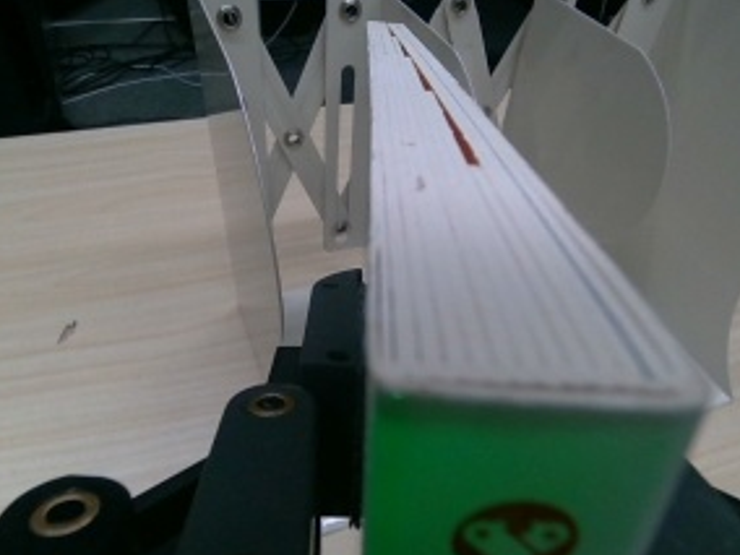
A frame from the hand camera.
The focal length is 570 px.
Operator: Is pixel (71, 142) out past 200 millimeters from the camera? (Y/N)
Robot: Y
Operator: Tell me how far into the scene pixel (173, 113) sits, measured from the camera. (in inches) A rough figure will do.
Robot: 70 inches
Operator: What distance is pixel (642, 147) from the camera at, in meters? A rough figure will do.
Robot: 0.21 meters
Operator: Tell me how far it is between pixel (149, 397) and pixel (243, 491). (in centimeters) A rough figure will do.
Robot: 22 centimeters
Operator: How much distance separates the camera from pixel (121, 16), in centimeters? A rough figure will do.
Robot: 202 centimeters
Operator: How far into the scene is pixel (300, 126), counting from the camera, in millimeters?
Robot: 258 millimeters
